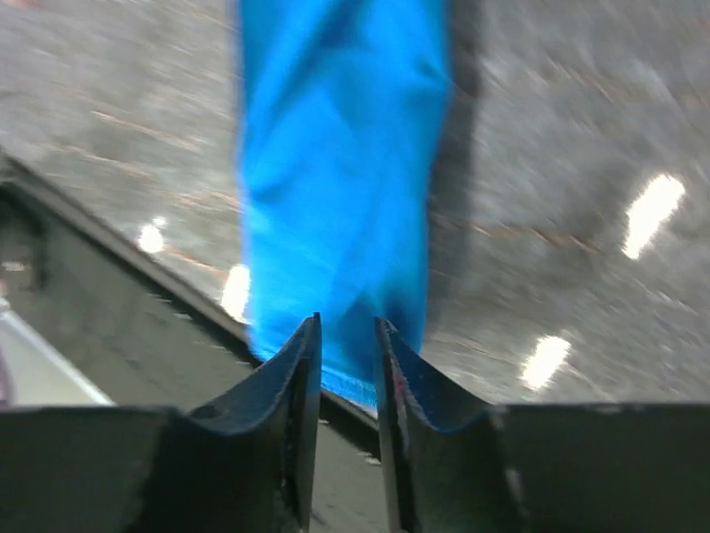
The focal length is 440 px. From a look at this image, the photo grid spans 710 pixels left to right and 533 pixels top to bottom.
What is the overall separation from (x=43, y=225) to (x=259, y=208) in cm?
22.3

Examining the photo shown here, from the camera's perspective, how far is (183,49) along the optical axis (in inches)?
7.75

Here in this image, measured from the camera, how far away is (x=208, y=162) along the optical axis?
210 millimetres

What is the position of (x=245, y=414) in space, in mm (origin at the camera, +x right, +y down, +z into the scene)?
(-18, 25, 72)

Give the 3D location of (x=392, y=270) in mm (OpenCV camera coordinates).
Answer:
(13, 1, 145)

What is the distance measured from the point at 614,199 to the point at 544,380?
0.07 metres

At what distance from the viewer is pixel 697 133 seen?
0.12m

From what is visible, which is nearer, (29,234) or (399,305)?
(399,305)

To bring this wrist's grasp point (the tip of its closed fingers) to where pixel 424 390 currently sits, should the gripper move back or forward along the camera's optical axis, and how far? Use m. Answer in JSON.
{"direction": "back", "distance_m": 0.063}

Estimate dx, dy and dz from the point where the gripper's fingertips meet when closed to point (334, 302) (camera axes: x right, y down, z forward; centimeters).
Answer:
(-0.5, -0.8, 0.9)

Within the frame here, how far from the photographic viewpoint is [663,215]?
12.9cm

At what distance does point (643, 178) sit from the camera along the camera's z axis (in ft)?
0.42

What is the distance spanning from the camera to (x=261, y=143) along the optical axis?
156 mm

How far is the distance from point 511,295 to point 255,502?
0.12m

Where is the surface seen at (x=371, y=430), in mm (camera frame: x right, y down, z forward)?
(9, 80, 212)

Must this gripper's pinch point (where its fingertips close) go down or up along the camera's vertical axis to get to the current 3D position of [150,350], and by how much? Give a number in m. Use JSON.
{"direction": "down", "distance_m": 0.032}

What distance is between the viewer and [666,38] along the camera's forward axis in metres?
0.12

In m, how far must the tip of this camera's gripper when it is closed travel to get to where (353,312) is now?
0.008

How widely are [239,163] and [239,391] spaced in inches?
5.42

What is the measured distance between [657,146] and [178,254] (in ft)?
0.72

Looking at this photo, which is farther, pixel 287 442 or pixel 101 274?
pixel 101 274

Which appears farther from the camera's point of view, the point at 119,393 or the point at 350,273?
the point at 119,393

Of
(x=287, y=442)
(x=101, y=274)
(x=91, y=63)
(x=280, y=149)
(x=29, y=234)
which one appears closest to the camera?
(x=287, y=442)

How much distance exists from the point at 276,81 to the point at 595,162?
4.16 inches

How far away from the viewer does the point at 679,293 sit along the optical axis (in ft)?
0.43

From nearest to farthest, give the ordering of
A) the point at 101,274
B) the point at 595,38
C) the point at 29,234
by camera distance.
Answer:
the point at 595,38 → the point at 101,274 → the point at 29,234

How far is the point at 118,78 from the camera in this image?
0.22 m
